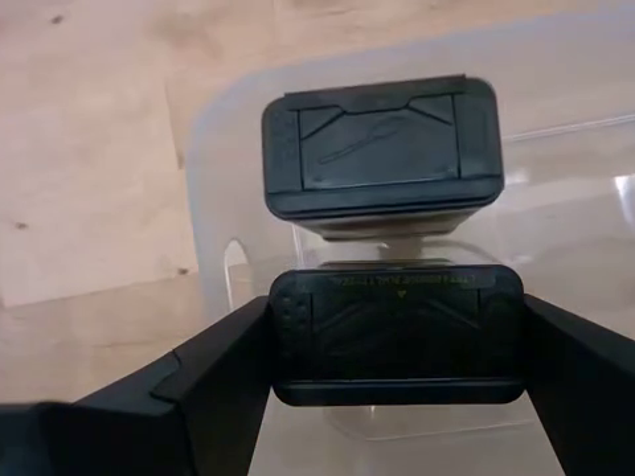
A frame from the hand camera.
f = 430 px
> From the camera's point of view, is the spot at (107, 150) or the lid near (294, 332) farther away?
The spot at (107, 150).
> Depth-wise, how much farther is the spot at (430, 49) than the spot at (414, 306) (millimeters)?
About 96 mm.
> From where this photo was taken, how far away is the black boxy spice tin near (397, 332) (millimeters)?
About 90 mm.
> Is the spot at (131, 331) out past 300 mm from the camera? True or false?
False.
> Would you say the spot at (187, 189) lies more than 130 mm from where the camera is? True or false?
True.
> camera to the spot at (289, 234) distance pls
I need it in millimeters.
About 193 mm.
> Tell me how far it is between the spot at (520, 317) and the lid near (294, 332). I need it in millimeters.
About 49 mm.
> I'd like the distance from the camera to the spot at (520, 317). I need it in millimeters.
About 89 mm.
